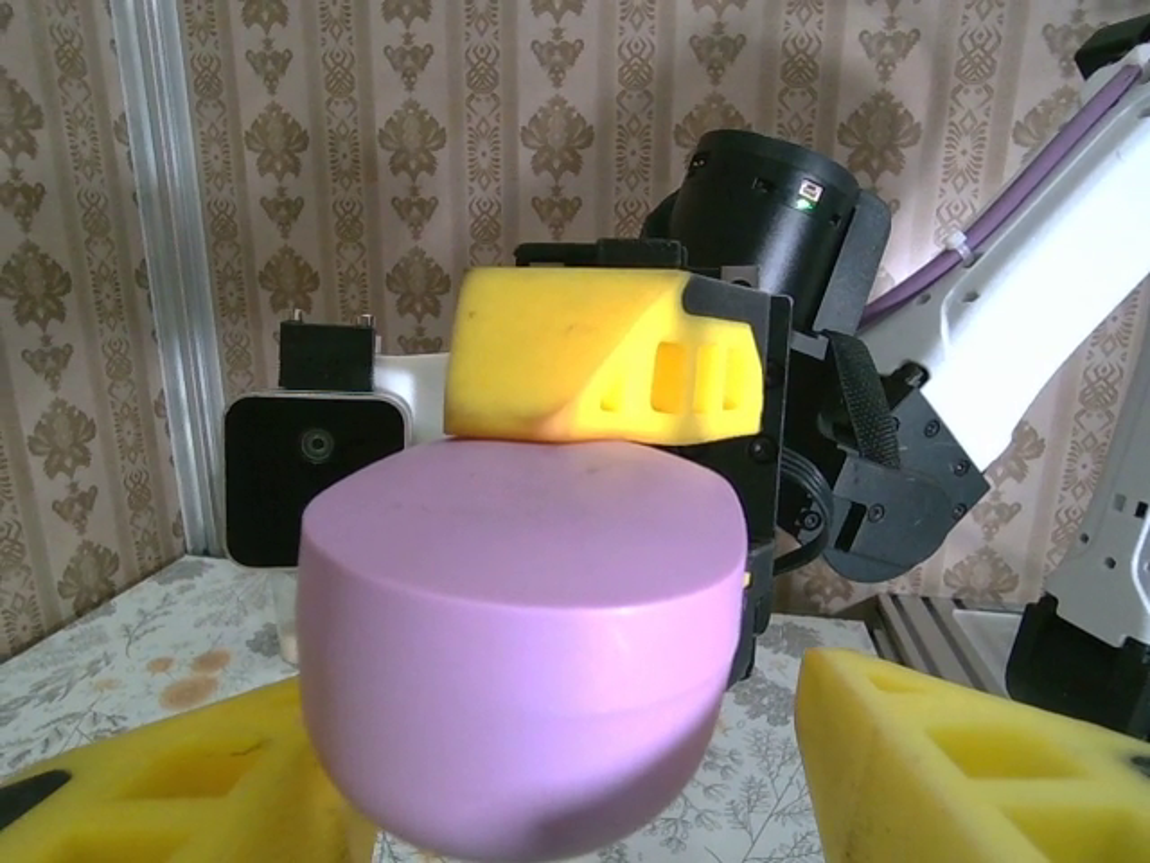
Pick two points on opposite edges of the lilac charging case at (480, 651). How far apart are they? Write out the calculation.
Real size ~ 3.5 cm
Edges: (300, 649), (731, 654)
Size in pixels = sqrt((731 - 300)**2 + (654 - 649)**2) = 431 px
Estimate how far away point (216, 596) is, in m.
0.674
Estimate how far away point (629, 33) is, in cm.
61.1
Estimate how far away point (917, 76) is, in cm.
58.3
